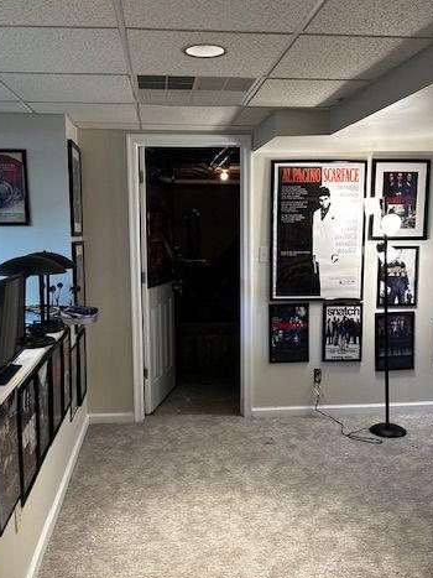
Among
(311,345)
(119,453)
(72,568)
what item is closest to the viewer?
(72,568)

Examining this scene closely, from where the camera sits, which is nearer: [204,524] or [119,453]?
[204,524]

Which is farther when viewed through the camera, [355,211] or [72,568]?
[355,211]

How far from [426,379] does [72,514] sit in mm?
2928

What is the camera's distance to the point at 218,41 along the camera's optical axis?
179 cm

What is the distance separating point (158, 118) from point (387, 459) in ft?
8.87

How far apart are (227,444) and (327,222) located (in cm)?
183

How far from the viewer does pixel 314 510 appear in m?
2.60

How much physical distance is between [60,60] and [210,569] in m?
2.32

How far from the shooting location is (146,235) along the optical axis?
374cm

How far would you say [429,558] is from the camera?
2230 millimetres

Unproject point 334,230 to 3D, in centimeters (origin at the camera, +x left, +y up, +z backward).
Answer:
(-91, 45, -373)

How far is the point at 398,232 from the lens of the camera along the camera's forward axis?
12.4 ft

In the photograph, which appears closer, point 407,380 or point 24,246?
point 24,246

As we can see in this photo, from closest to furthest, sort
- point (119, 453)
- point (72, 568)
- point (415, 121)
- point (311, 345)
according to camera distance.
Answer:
point (72, 568) → point (415, 121) → point (119, 453) → point (311, 345)

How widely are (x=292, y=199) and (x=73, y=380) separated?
2.07m

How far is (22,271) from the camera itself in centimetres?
212

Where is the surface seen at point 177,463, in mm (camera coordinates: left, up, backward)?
(256, -1139, -3115)

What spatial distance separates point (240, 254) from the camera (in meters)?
3.76

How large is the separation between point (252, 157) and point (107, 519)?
2623 mm

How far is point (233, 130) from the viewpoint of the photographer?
353 centimetres

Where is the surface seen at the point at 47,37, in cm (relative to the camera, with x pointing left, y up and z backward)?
(63, 93, -175)

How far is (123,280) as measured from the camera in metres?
3.65
